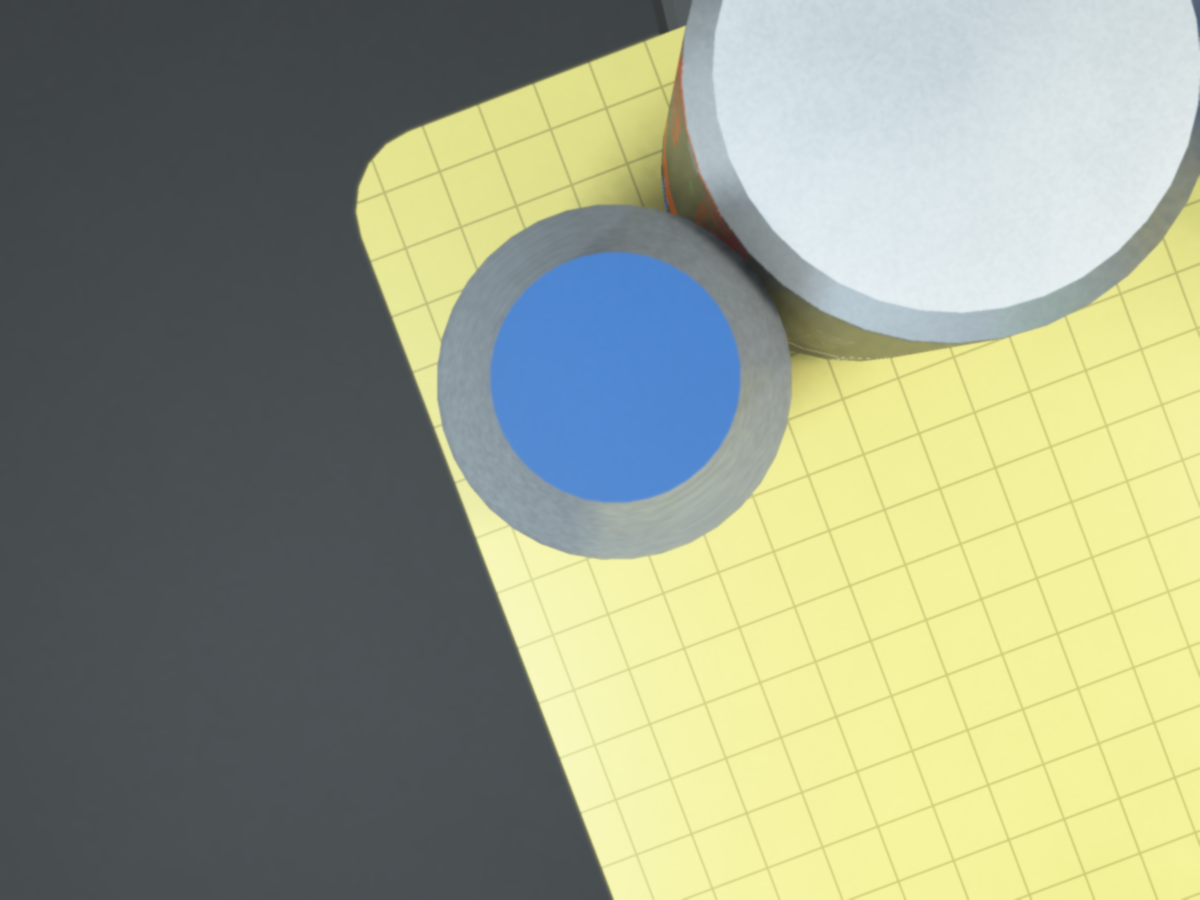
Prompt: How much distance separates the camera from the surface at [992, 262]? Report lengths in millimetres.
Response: 258 mm

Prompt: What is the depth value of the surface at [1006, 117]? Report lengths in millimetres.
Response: 257 mm

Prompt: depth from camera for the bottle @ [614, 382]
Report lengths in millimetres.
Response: 227 mm

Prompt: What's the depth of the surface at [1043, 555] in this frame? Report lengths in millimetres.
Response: 369 mm

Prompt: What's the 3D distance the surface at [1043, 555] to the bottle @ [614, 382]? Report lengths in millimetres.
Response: 167 mm

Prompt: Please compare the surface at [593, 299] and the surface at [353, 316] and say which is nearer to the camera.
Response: The surface at [593, 299]

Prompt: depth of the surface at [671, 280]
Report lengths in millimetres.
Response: 227 mm

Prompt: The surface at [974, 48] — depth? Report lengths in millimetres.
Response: 257 mm

